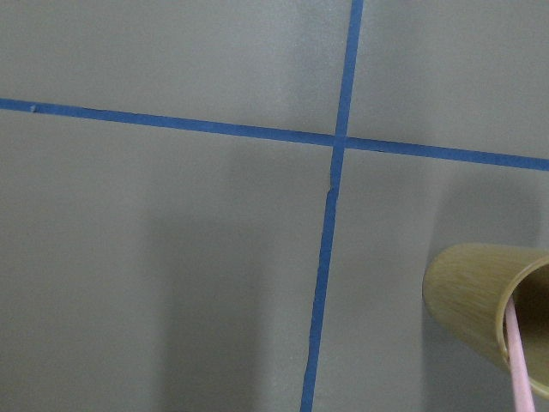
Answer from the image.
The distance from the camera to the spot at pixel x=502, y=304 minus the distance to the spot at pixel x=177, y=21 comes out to -0.149 metres.
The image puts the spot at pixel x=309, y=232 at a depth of 0.354 metres.
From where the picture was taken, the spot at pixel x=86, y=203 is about 0.368 metres away.
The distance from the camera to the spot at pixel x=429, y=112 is 0.351 metres.
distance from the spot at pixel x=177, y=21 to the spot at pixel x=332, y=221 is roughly 0.234 metres
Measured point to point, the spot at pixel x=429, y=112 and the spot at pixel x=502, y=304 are 0.190 metres apart.
